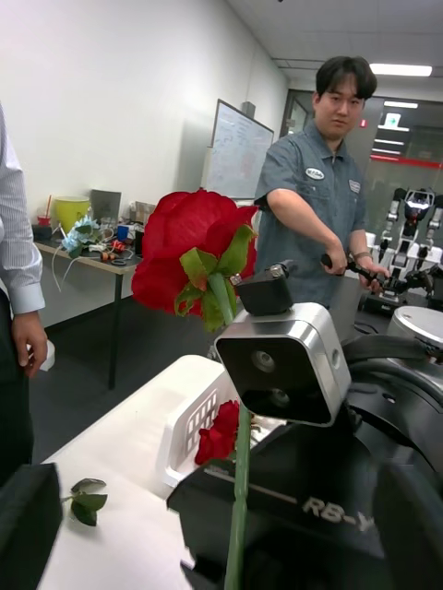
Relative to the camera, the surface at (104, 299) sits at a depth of 2.98m.
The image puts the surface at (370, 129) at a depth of 5.34m.
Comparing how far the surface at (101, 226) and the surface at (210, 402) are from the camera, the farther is the surface at (101, 226).
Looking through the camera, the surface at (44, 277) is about 2.39m away.
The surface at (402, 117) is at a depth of 5.06m.
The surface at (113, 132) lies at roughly 2.61m from the camera.
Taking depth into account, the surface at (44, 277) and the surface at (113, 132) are 1.16m apart.
